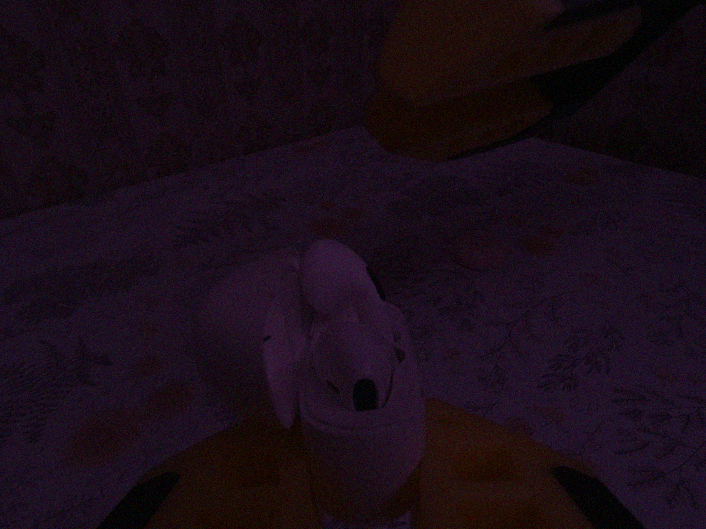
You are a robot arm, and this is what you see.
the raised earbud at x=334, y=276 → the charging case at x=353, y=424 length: 0.031 meters.
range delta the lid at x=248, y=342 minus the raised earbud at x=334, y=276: -0.024 meters.
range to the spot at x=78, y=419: 0.268 meters.
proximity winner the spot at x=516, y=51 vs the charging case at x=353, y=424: The charging case at x=353, y=424.
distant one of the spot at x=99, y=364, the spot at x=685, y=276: The spot at x=685, y=276.
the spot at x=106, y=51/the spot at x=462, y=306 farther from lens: The spot at x=106, y=51.
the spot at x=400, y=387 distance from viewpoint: 0.068 meters.
